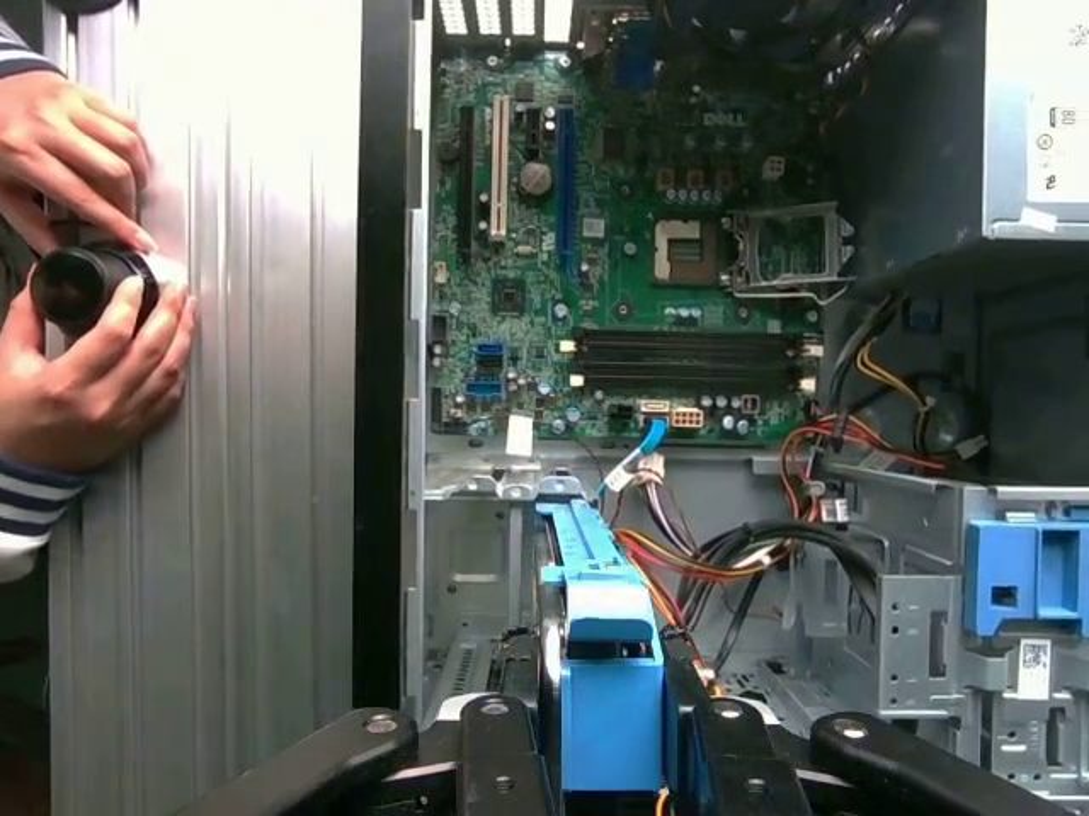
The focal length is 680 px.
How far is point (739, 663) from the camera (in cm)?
43.8
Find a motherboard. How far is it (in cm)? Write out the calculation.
Position in the image: (637, 228)
Opposite edges: (633, 438), (640, 50)
Apparent span = sqrt((640 - 633)^2 + (438 - 50)^2) = 388 px
Real span ≈ 23.9 cm
Distance from the camera = focal length * real span / apparent span = 680 * 23.9 / 388 = 41.9 cm
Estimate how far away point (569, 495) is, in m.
0.259
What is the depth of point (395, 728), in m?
0.103
